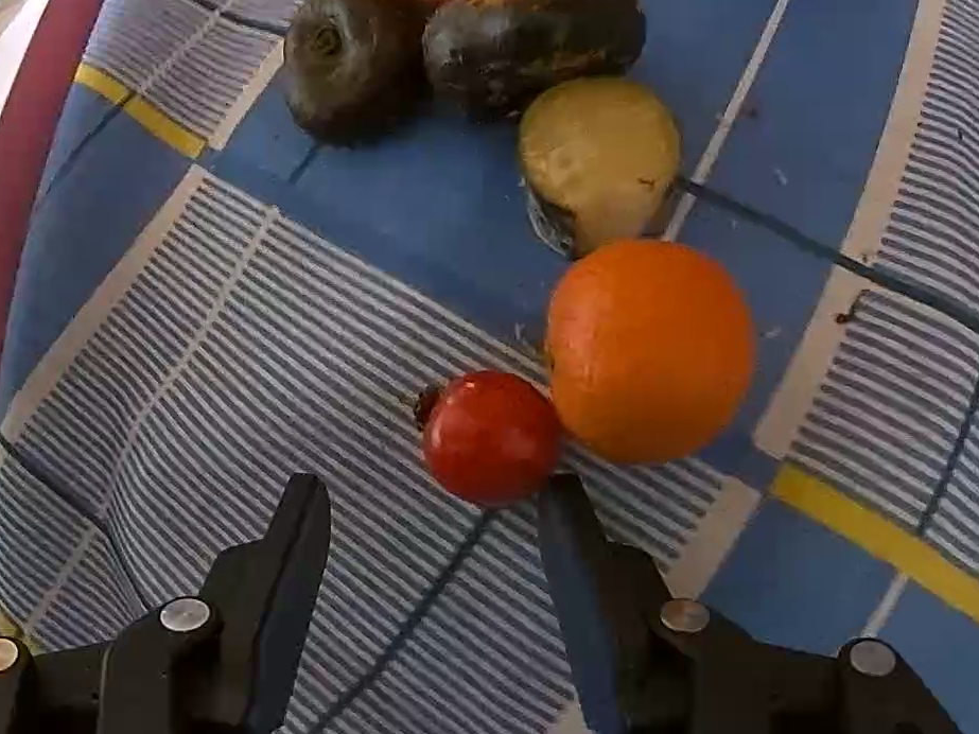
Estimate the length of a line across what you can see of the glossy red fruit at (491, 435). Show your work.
Physical size ~ 2.6 cm
Endpoints: (479, 370), (504, 505)
Size in pixels = sqrt((504 - 479)**2 + (505 - 370)**2) = 137 px
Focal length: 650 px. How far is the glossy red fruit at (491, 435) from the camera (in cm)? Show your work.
Distance = focal length * physical size / size in pixels = 650 * 2.6 / 137 = 12.3 cm
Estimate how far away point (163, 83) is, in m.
0.201
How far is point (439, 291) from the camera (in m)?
0.150
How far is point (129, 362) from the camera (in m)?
0.177
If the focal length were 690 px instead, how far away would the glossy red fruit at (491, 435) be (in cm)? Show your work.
Distance = focal length * physical size / size in pixels = 690 * 2.6 / 137 = 13.1 cm
